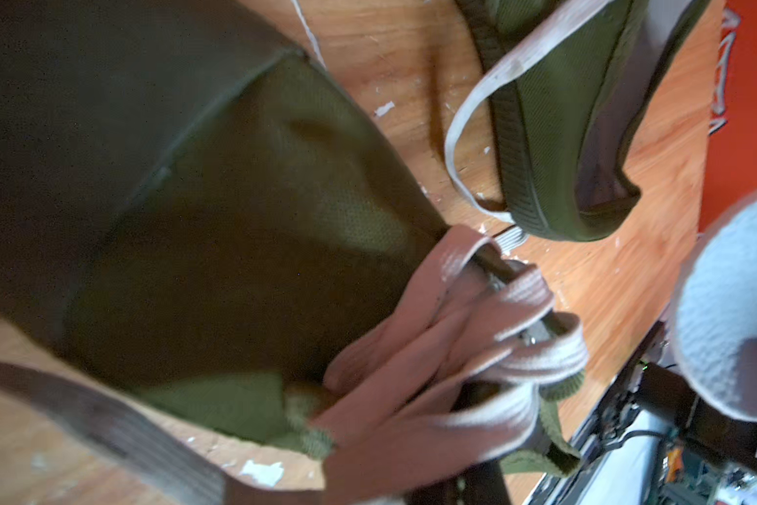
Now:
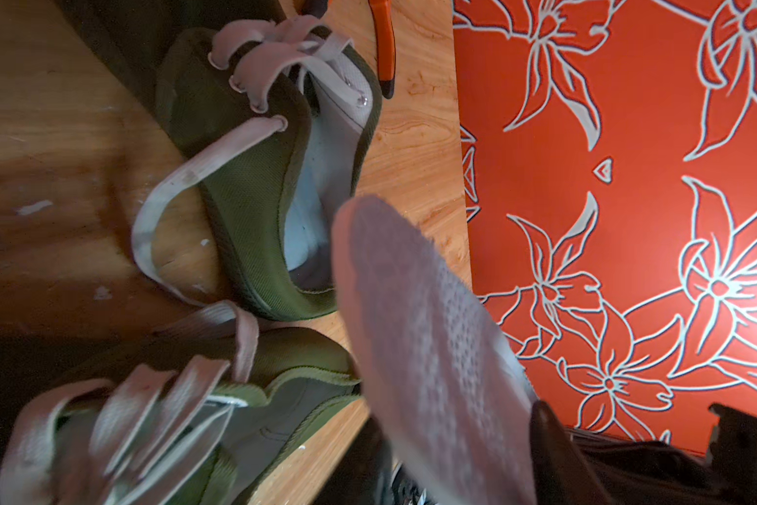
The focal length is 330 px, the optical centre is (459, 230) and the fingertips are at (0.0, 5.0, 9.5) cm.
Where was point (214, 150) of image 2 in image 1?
[544, 32]
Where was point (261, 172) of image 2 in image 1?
[579, 60]
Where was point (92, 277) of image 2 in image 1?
[417, 178]
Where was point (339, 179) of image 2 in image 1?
[631, 73]
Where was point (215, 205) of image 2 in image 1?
[520, 106]
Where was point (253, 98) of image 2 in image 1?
out of view
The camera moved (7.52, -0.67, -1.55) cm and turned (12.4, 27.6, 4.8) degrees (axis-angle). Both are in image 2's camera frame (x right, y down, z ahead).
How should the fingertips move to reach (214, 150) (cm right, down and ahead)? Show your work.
Match in image 1: (544, 32)
Lens distortion: small
Without the rotation = (544, 32) rotated by (-12.4, -27.6, -4.8) degrees = (368, 120)
Parallax in x = 368 − 214 = 154 px
Pixels from centre = 368 − 459 = -91 px
Depth = (focal length × move right − pixels from centre × move ahead) / parallax = (330 × 7.52 − (-91) × (-1.55)) / 154 = (2481.6 − 141.05) / 154 = 2340.55 / 154 = 15.2 cm
Right of the camera ≈ -11.3 cm
Down from the camera ≈ -3.4 cm
Offset = (right, down, depth) − fingertips = (-11.3, -3.4, 15.2) − (0.0, 5.0, 9.5) = (-11.3, -8.4, 5.7) cm
Would closing now pinch that exact spot? no
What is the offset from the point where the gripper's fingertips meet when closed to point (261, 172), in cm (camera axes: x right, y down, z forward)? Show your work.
Match in image 1: (579, 60)
Lens distortion: small
Without the rotation = (579, 60) rotated by (-12.4, -27.6, -4.8) degrees = (402, 146)
Parallax in x = 402 − 261 = 141 px
Pixels from centre = 402 − 459 = -57 px
Depth = (focal length × move right − pixels from centre × move ahead) / parallax = (330 × 7.52 − (-57) × (-1.55)) / 141 = (2481.6 − 88.35) / 141 = 2393.25 / 141 = 17.0 cm
Right of the camera ≈ -10.3 cm
Down from the camera ≈ -2.8 cm
Offset = (right, down, depth) − fingertips = (-10.3, -2.8, 17.0) − (0.0, 5.0, 9.5) = (-10.3, -7.8, 7.5) cm
Would closing now pinch that exact spot? no
